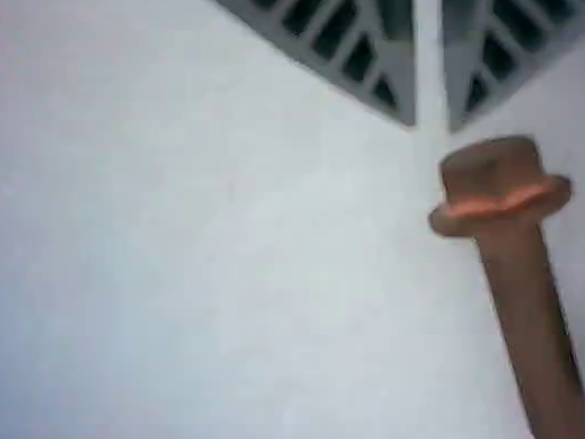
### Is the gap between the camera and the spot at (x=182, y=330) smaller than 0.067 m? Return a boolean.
false

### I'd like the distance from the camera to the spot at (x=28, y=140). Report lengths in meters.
approx. 0.160 m

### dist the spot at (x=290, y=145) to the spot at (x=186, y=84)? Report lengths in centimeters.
approx. 4.0 cm

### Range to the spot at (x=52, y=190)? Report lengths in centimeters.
approx. 15.7 cm

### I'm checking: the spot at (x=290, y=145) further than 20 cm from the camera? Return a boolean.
false

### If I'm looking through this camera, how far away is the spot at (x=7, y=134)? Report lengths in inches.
approx. 6.3 in

